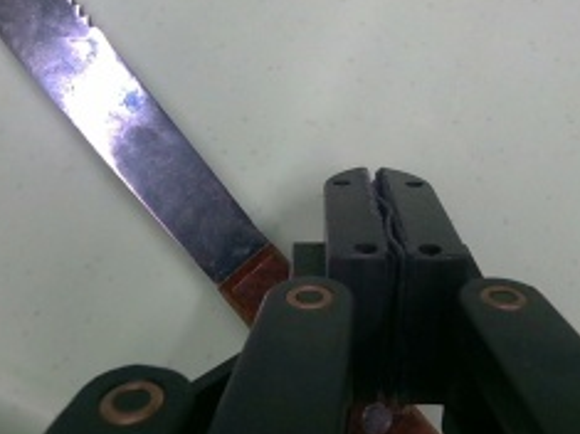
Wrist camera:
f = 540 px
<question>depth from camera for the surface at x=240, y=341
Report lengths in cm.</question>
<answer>10 centimeters.</answer>
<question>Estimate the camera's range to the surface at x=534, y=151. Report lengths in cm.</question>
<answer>12 centimeters.</answer>
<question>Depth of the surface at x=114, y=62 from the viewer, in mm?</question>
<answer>109 millimeters.</answer>
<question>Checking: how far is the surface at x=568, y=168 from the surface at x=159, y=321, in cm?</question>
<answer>9 centimeters.</answer>
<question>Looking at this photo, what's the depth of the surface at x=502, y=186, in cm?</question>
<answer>11 centimeters.</answer>
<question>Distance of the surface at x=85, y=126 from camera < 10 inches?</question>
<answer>Yes.</answer>
